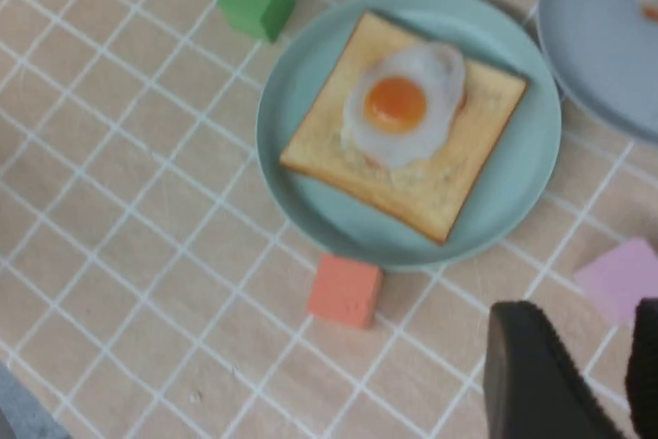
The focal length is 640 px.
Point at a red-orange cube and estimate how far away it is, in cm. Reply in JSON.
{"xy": [348, 278], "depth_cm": 37.2}
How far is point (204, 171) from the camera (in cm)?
44.4
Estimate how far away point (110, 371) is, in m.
0.418
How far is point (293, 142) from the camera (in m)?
0.416
